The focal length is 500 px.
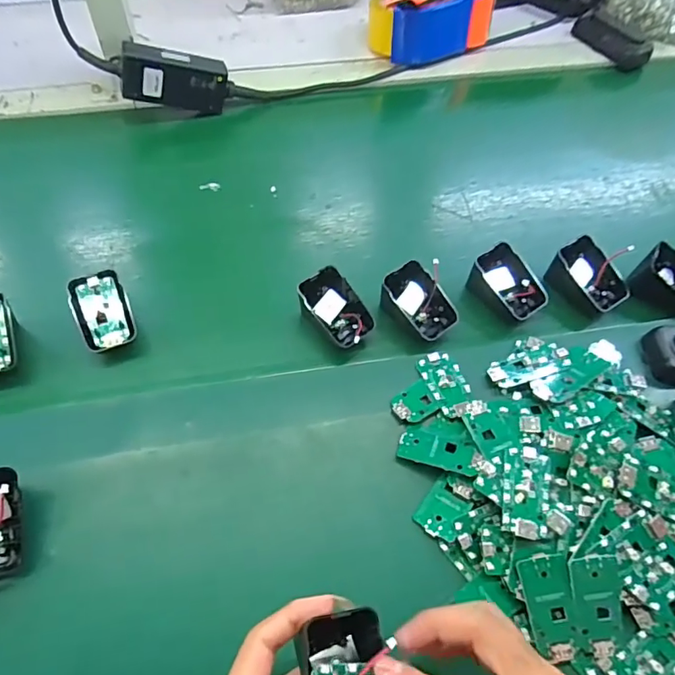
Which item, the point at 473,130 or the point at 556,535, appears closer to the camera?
the point at 556,535

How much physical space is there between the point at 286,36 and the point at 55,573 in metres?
0.719

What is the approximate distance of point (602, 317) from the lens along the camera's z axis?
48.8 centimetres

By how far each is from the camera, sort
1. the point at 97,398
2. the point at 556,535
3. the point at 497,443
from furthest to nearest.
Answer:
the point at 97,398, the point at 497,443, the point at 556,535

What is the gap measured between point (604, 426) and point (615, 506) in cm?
6.2

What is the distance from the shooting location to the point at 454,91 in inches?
29.00

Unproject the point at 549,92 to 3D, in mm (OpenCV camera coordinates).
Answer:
(302, -349, 763)

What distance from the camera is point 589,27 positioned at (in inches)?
28.50

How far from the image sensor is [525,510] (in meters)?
0.343

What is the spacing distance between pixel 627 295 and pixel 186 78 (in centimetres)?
51.6

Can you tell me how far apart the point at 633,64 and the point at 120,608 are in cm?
86.2

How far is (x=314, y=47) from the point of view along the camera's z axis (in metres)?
0.734

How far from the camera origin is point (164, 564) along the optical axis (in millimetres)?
338

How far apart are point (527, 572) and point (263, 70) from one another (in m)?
0.701

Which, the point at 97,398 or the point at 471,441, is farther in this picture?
the point at 97,398

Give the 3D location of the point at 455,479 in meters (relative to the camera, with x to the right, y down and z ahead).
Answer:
(0.087, 0.106, 0.369)

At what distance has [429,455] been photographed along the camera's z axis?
0.377 meters

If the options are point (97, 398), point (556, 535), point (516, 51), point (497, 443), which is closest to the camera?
point (556, 535)

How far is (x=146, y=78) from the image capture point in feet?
1.853

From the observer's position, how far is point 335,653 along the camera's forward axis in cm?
26.2

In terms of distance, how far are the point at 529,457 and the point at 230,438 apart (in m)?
0.221

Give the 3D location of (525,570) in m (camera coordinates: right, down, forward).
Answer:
(0.123, 0.154, 0.326)
